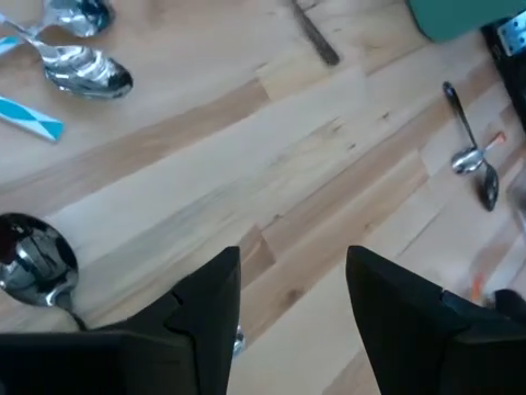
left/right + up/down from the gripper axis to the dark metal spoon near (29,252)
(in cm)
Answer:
15.5 cm left; 4.9 cm down
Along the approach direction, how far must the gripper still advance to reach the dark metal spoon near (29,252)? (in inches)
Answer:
3.8 in
